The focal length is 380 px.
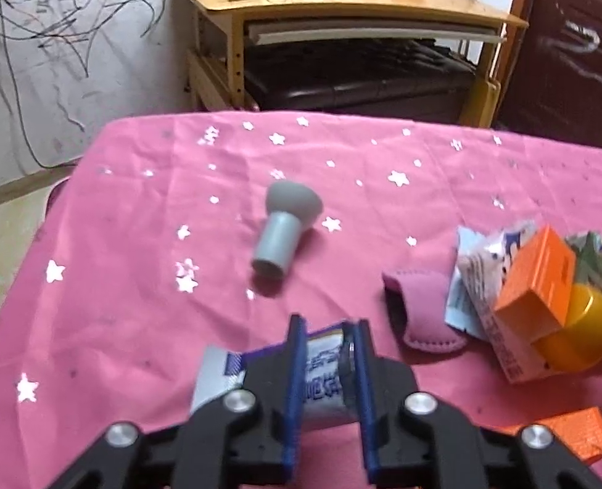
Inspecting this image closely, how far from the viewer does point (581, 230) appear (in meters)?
0.239

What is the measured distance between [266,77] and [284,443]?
111.1cm

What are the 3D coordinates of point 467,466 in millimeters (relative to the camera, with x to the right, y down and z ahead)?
(30, 42, 57)

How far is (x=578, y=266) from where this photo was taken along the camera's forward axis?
0.167 meters

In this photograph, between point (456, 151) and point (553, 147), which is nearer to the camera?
point (456, 151)

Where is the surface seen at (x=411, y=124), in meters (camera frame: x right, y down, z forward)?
(0.098, -0.107, 0.319)

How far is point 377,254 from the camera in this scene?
0.699ft

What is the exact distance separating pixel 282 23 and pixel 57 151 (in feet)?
3.710

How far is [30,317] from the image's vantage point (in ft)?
0.549

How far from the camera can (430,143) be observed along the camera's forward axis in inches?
11.84

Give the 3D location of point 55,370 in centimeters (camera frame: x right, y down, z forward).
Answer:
(-12.0, 6.1, 14.9)

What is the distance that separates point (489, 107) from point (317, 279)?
1427 millimetres

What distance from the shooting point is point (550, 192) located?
268 millimetres

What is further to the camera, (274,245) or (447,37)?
(447,37)

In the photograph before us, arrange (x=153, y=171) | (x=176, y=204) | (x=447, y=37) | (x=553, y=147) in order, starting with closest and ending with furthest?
(x=176, y=204) < (x=153, y=171) < (x=553, y=147) < (x=447, y=37)

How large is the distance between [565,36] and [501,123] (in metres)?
0.684

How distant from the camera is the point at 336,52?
1.212 m

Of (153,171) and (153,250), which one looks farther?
(153,171)

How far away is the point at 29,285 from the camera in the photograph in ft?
0.597

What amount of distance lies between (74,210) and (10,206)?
1595mm

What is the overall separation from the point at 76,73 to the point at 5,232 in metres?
0.703

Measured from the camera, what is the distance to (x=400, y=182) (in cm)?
26.1

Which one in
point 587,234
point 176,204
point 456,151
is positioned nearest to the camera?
point 587,234
